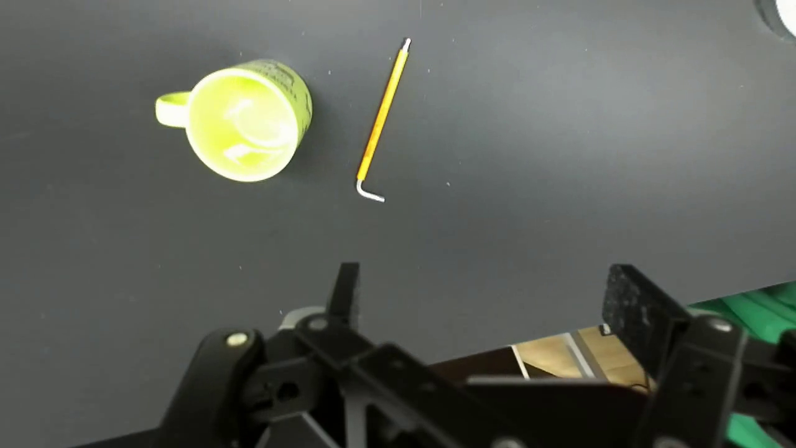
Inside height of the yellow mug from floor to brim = 8.8 cm
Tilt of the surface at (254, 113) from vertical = 86°
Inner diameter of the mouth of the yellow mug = 7.8 cm
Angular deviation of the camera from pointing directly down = 26°
